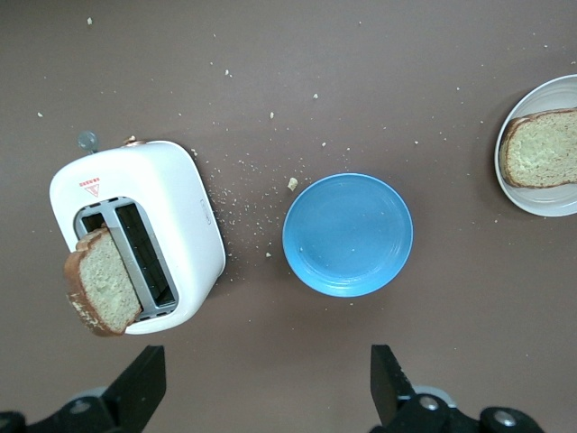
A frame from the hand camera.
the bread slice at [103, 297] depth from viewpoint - 359 mm.
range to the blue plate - 546 mm.
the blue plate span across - 197 mm.
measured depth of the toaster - 378 mm.
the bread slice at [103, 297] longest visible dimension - 106 mm.
